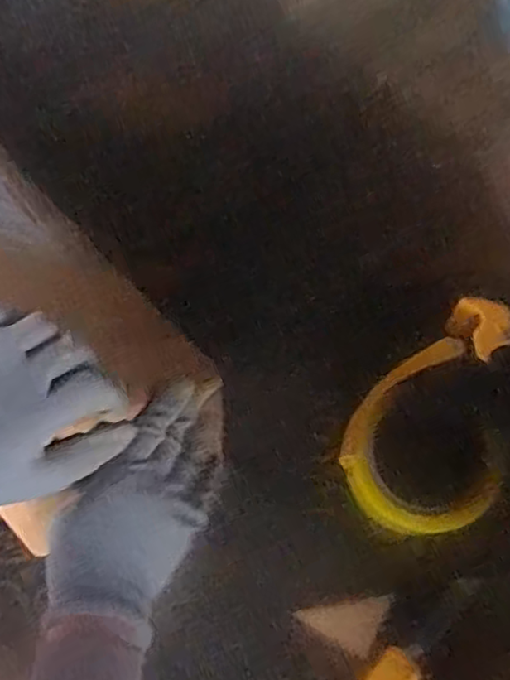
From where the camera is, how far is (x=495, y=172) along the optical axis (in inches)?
25.29

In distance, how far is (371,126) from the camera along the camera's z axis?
2.431ft

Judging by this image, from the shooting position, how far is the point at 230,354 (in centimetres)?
76.2

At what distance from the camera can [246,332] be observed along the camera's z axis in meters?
0.77

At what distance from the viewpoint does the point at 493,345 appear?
47.3cm

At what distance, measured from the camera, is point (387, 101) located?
73.0 centimetres
